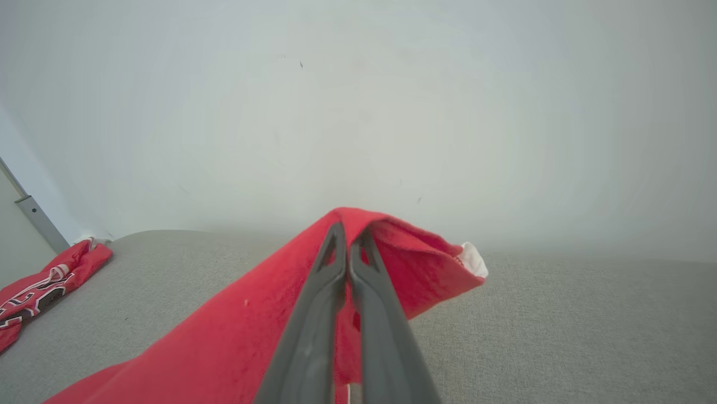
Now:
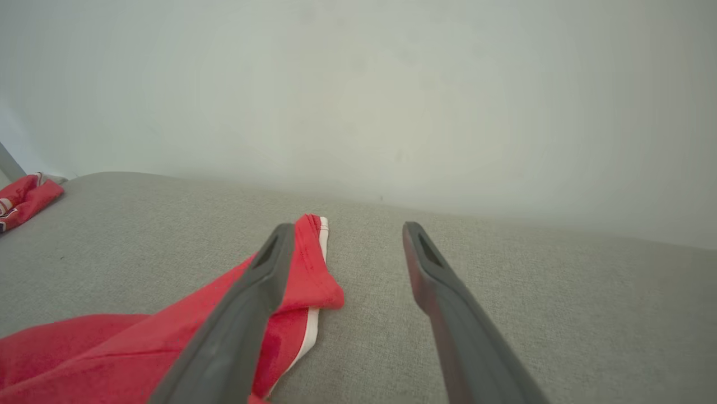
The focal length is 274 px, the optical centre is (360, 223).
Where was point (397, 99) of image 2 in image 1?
[416, 150]
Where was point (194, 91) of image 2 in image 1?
[228, 154]
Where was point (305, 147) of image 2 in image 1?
[331, 196]
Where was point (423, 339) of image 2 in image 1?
[478, 374]
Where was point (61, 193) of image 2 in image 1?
[111, 255]
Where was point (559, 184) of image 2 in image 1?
[574, 213]
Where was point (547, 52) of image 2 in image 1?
[548, 102]
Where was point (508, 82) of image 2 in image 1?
[515, 129]
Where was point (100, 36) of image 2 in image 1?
[142, 111]
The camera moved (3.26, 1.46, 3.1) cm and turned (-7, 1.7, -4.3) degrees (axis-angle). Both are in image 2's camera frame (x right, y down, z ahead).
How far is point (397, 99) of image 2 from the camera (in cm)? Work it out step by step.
In image 1: (416, 150)
Lens distortion: small
Corrected for the turn = (416, 150) rotated by (7, -1.7, 4.3) degrees = (416, 118)
Disparity in x = 416 - 397 = 19 px
Pixels from centre = 416 - 360 = 56 px
Depth = (focal length × move right - pixels from centre × move ahead) / disparity = (274 × 3.26 - 56 × 3.1) / 19 = (893.24 - 173.6) / 19 = 719.64 / 19 = 37.9 cm
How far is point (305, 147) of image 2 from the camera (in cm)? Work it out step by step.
In image 1: (331, 196)
Lens distortion: small
Corrected for the turn = (331, 196) rotated by (7, -1.7, 4.3) degrees = (326, 159)
Disparity in x = 326 - 305 = 21 px
Pixels from centre = 326 - 360 = -34 px
Depth = (focal length × move right - pixels from centre × move ahead) / disparity = (274 × 3.26 - (-34) × 3.1) / 21 = (893.24 - (-105.4)) / 21 = 998.64 / 21 = 47.6 cm
